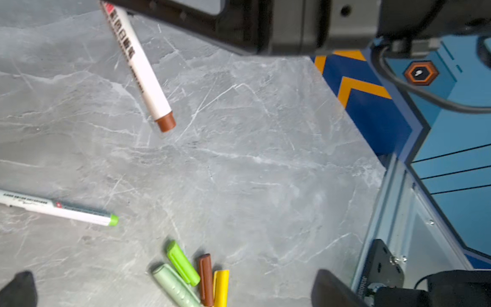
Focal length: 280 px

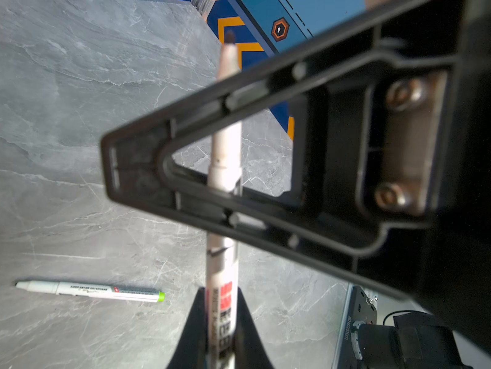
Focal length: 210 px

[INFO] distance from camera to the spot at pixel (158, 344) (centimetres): 21.0
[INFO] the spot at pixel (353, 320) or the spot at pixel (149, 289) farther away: spot at pixel (353, 320)
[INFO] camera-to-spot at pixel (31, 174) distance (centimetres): 18.6
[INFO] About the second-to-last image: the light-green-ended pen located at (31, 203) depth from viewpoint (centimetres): 18.9
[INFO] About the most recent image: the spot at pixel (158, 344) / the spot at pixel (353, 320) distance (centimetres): 37.2
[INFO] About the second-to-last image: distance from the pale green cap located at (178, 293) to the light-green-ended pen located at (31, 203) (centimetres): 14.6
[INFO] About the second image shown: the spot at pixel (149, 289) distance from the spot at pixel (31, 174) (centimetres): 16.8
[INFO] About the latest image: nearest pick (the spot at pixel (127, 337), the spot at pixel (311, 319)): spot at pixel (127, 337)
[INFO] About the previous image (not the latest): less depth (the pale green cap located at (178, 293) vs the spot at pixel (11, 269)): spot at pixel (11, 269)
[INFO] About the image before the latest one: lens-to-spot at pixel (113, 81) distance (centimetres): 27.2
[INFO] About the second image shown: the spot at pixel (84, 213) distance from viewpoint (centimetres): 20.5
